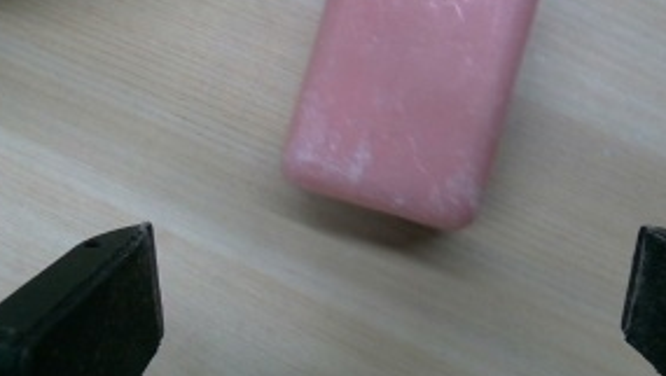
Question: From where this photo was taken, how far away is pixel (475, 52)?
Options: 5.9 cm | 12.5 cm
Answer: 12.5 cm

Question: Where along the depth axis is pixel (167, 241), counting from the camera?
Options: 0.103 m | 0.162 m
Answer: 0.162 m

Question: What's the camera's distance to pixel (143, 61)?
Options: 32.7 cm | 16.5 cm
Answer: 16.5 cm

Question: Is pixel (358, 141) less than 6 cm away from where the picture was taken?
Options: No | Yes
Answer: No

